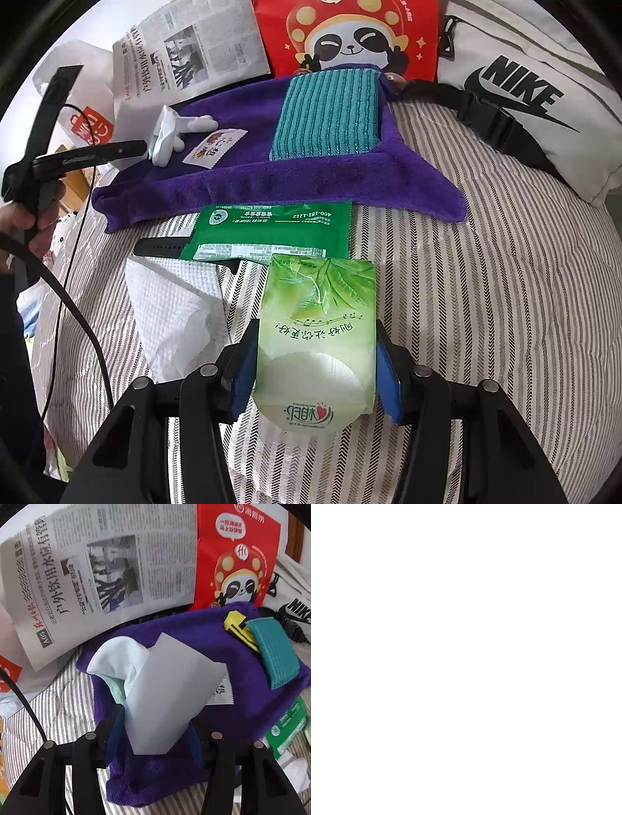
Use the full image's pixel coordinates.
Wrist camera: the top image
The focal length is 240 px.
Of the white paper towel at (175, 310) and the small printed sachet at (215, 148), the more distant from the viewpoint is the small printed sachet.
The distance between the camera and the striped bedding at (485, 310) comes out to 0.11 metres.
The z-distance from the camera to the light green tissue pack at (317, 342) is 0.10 metres.
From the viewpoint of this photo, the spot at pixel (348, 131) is 0.15 metres away.
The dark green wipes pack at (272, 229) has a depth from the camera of 0.16 metres.
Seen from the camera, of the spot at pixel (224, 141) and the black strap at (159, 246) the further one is the spot at pixel (224, 141).
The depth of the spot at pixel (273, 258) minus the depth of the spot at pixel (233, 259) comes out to -0.04 metres.
